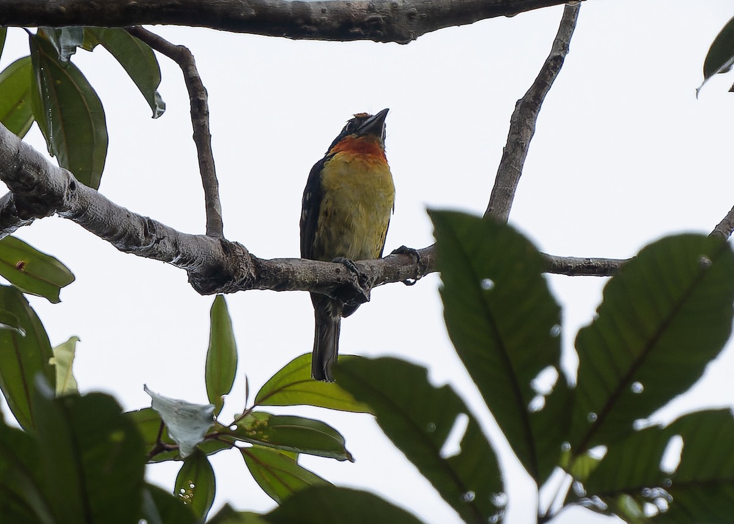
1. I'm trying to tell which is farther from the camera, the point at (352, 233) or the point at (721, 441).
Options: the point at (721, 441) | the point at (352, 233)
the point at (352, 233)
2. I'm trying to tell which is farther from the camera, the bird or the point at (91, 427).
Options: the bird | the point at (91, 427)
the bird
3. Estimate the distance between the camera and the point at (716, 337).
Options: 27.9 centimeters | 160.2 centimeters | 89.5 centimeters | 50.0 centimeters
27.9 centimeters
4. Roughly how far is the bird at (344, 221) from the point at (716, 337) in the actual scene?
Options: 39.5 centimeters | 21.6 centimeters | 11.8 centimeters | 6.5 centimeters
39.5 centimeters
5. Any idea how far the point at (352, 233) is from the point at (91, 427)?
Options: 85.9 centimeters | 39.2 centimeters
39.2 centimeters
